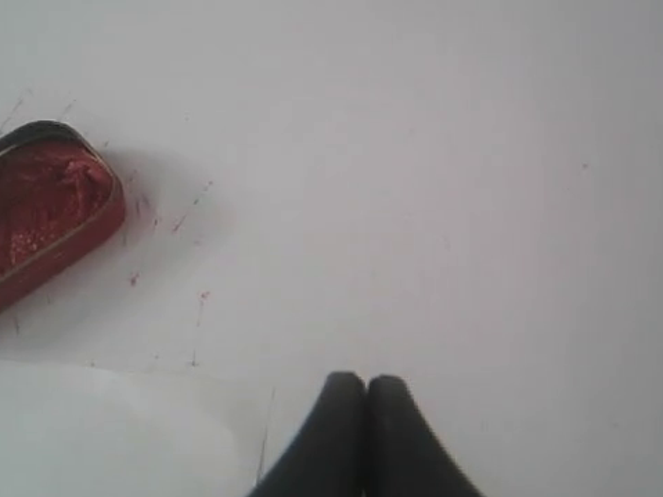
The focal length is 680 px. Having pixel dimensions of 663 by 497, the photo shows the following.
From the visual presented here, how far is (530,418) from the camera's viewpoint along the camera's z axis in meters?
0.305

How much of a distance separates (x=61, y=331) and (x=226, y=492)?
119 mm

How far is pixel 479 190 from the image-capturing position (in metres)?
0.366

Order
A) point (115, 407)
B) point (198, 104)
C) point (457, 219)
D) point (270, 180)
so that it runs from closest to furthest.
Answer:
1. point (115, 407)
2. point (457, 219)
3. point (270, 180)
4. point (198, 104)

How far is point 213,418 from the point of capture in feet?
1.050

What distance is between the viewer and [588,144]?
0.374 m

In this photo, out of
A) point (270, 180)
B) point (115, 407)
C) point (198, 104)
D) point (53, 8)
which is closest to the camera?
point (115, 407)

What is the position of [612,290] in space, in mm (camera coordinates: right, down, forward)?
(138, 20, 331)

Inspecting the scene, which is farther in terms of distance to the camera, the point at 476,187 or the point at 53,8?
the point at 53,8

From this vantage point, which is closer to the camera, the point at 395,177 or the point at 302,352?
the point at 302,352

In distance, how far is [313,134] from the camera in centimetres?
39.5

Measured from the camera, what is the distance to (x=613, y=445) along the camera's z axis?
11.64 inches

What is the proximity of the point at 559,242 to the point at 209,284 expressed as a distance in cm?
18.1

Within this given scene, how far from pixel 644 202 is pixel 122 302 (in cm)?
27.5

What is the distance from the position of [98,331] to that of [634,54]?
1.115 ft

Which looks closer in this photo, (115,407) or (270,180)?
(115,407)

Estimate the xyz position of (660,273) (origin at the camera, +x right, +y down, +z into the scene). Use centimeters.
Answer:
(16.4, 1.2, 33.3)

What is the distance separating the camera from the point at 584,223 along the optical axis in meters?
0.350

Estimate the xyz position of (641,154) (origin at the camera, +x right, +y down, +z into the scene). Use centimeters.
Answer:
(17.0, -5.2, 36.8)

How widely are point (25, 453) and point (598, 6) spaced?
1.330 ft

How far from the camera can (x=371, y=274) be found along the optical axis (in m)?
0.348

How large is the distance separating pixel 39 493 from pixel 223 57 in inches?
10.38

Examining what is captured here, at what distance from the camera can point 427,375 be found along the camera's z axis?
319 millimetres
